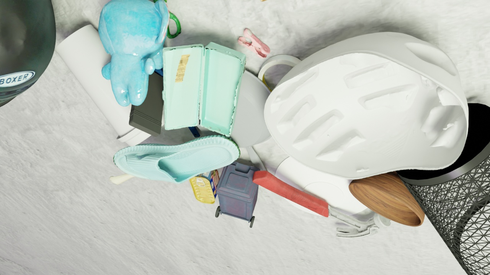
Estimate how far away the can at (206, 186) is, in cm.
86.3
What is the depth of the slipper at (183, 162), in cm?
72.5
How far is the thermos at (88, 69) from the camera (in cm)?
68.4
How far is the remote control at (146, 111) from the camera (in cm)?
63.8
